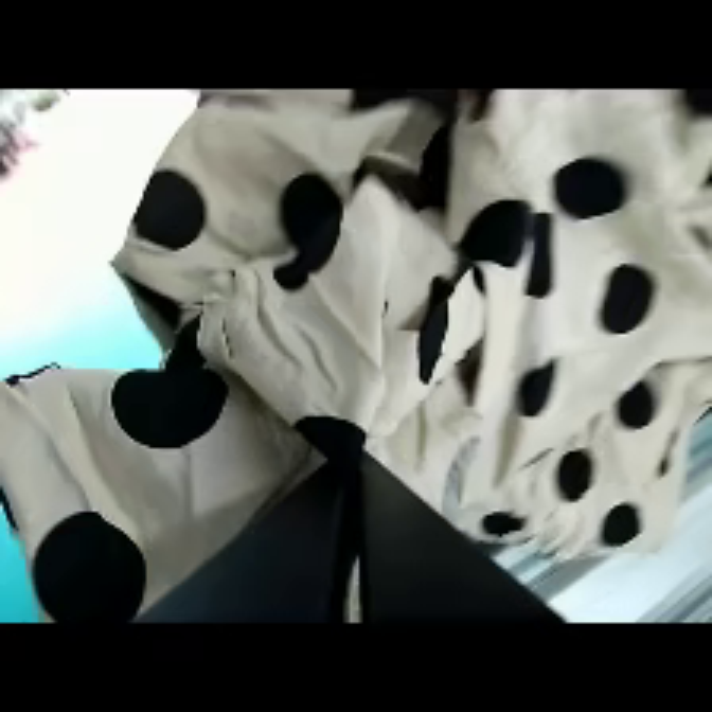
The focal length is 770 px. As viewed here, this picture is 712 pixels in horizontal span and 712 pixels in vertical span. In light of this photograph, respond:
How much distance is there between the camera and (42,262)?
214 millimetres

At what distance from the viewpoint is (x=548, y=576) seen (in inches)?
16.56

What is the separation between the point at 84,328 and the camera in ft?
0.726

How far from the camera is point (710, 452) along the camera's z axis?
0.441 meters

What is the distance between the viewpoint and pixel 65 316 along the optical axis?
0.220m

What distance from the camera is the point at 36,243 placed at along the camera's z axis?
0.212 meters

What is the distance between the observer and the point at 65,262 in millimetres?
217

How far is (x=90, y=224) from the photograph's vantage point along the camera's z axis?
0.711 feet

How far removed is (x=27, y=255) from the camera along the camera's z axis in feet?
0.696
